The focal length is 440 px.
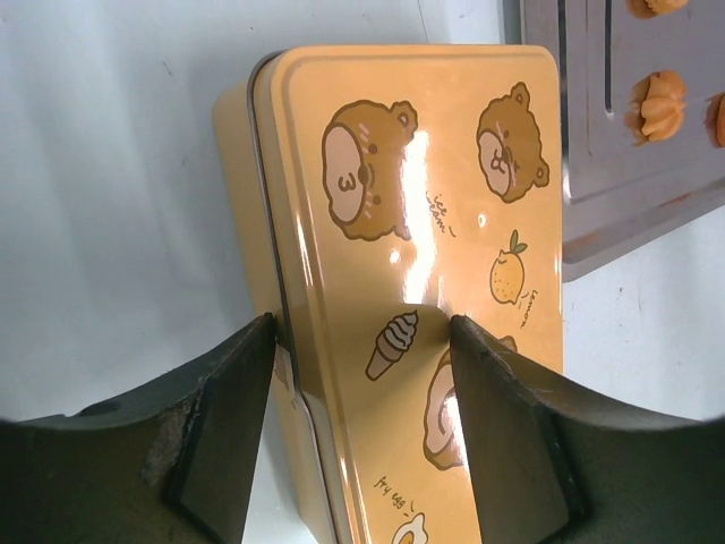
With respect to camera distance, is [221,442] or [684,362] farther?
[684,362]

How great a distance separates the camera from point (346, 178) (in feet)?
0.397

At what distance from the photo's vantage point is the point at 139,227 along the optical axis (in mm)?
140

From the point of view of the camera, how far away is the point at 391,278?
134mm

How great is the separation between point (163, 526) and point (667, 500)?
0.073 m

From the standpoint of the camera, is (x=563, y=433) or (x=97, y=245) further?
(x=97, y=245)

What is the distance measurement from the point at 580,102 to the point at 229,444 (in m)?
0.256

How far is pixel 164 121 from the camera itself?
13.9 cm

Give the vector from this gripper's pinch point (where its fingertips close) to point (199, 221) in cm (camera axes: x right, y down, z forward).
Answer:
(-5.5, -3.6, 0.1)

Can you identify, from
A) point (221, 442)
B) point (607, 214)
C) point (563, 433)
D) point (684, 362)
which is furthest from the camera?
point (684, 362)

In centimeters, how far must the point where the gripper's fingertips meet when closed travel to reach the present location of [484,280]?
4.7

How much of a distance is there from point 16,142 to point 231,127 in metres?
0.057

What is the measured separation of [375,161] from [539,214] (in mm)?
76

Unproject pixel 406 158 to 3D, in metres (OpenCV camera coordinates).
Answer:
(0.012, -0.035, 0.131)

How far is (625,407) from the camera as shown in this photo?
7.6cm

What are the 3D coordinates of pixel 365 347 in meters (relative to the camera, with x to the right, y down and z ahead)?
(0.000, 0.021, 0.132)

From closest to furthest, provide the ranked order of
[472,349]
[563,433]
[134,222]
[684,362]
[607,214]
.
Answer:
1. [563,433]
2. [472,349]
3. [134,222]
4. [607,214]
5. [684,362]

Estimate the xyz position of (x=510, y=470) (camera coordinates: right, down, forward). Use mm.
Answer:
(29, 39, 88)

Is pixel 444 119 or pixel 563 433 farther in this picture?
pixel 444 119

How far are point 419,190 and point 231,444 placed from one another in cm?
8.7

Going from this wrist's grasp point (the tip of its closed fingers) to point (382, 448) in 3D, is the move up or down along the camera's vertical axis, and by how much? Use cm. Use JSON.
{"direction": "down", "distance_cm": 3.8}

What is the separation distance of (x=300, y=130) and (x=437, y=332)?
0.077 m

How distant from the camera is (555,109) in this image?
163 millimetres

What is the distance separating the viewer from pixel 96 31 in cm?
12.6

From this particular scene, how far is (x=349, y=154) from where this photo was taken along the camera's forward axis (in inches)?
4.76

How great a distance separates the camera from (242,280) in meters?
0.161

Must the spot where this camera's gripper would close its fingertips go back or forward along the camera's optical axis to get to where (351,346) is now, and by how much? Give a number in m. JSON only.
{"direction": "back", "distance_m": 0.020}
